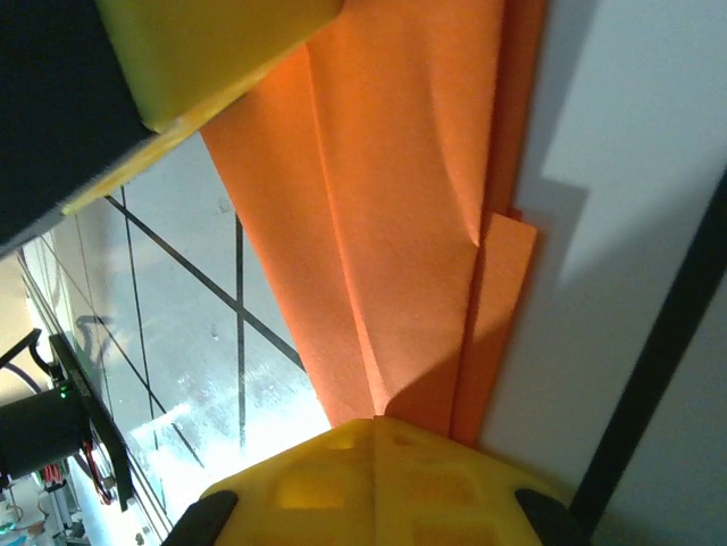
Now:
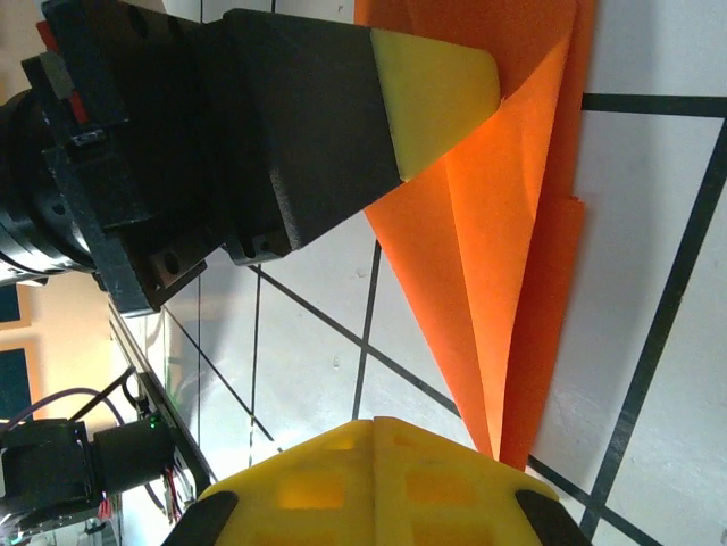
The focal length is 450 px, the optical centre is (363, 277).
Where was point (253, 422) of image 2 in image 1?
[150, 396]
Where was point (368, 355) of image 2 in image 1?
[245, 323]
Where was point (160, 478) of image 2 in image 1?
[79, 452]
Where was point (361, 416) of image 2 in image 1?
[247, 400]
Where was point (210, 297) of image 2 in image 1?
[92, 248]
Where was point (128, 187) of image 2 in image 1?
out of view
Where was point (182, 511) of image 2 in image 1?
[104, 488]
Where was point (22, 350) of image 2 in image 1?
out of view
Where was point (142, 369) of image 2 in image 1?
[55, 330]
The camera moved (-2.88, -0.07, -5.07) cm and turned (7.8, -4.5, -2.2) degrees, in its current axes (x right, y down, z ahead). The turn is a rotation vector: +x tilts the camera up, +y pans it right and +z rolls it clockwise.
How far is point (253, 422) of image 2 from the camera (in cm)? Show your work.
Same point in image 1: (150, 396)
Lens distortion: small
Without the rotation = (150, 396) rotated by (-7.8, 4.5, 2.2) degrees = (178, 451)
Shift in x = 178 − 253 = -75 px
Pixels from centre = 178 − 363 = -185 px
Depth = (focal length × move right − pixels from centre × move ahead) ÷ shift = (450 × (-2.88) − (-185) × (-5.07)) ÷ (-75) = (-1296 − 937.95) ÷ (-75) = -2233.95 ÷ (-75) = 29.8 cm
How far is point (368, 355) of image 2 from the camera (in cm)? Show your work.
Same point in image 1: (245, 323)
Lens distortion: small
Without the rotation = (245, 323) rotated by (-7.8, 4.5, 2.2) degrees = (277, 381)
Shift in x = 277 − 368 = -91 px
Pixels from centre = 277 − 363 = -86 px
Depth = (focal length × move right − pixels from centre × move ahead) ÷ shift = (450 × (-2.88) − (-86) × (-5.07)) ÷ (-91) = (-1296 − 436.02) ÷ (-91) = -1732.02 ÷ (-91) = 19.0 cm
